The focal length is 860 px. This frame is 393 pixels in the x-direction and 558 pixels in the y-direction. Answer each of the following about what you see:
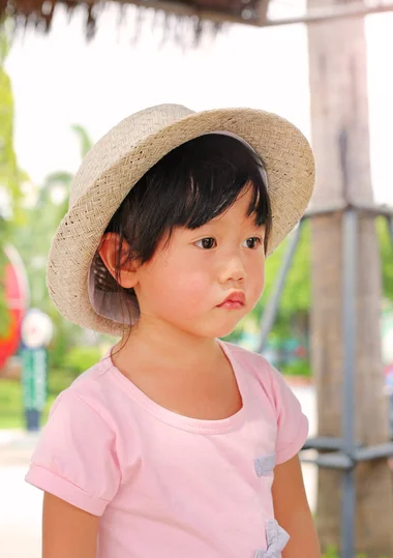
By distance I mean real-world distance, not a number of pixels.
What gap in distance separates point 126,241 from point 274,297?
1757 mm

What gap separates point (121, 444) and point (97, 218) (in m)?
0.28

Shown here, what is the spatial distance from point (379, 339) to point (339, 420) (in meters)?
0.32

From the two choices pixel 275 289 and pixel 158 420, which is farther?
pixel 275 289

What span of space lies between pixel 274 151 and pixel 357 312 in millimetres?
1902

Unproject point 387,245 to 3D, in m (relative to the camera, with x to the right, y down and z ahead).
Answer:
(4.03, -0.70, 18.27)

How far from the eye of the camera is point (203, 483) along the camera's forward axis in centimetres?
105

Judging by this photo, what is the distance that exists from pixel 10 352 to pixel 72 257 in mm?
14435

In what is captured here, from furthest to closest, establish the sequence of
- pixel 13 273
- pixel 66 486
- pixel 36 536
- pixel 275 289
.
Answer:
pixel 13 273
pixel 36 536
pixel 275 289
pixel 66 486

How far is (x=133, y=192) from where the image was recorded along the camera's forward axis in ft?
3.60

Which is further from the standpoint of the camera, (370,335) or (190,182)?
(370,335)

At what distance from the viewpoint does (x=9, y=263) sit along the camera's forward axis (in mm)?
12454

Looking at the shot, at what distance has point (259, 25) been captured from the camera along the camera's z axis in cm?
233

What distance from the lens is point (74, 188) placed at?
117cm

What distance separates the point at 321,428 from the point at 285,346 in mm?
19195

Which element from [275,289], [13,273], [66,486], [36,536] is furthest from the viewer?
[13,273]

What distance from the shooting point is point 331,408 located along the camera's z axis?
9.93ft

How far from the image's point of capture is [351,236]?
2.69 m

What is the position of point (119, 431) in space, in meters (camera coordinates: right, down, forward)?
(-0.09, 0.18, 1.03)

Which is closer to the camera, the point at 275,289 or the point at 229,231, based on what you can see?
the point at 229,231

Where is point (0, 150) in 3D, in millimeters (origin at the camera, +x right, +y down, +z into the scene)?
(-2522, -1650, 11076)

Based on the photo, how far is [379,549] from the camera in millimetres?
3026

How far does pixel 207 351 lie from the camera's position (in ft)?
3.80
